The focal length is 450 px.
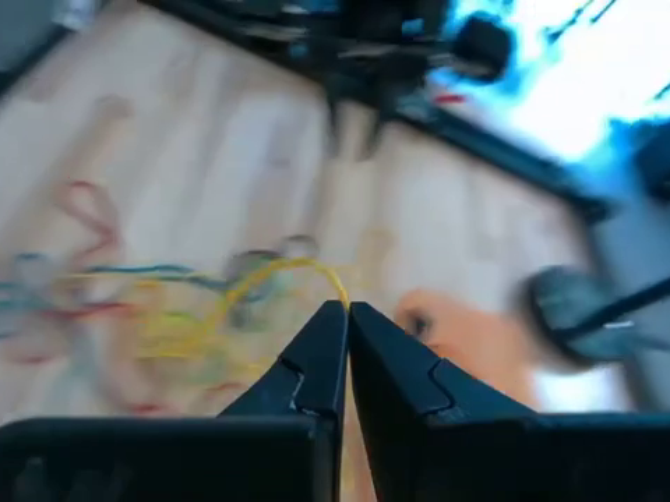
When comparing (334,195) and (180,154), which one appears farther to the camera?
(334,195)

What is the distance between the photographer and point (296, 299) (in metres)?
0.406

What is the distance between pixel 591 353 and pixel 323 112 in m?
0.424

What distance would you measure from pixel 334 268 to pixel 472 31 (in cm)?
23.9

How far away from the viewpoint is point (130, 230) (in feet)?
1.214

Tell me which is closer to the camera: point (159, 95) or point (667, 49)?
point (159, 95)

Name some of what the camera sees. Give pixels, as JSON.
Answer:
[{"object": "yellow rubber band", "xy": [300, 262]}]

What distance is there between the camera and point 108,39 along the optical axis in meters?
0.493

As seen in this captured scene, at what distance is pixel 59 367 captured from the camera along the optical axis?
291 millimetres

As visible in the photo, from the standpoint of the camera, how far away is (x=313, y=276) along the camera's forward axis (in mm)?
430

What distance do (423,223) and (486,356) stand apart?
0.589ft

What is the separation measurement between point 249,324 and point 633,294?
43.5cm

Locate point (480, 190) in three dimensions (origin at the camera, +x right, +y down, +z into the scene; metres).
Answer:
(0.204, -0.086, 0.649)

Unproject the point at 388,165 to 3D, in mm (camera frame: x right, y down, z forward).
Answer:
(68, -110, 587)

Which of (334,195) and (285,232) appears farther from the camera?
(334,195)

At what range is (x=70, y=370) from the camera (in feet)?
0.962

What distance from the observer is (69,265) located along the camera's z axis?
1.086 feet

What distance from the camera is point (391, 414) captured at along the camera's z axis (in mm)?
76
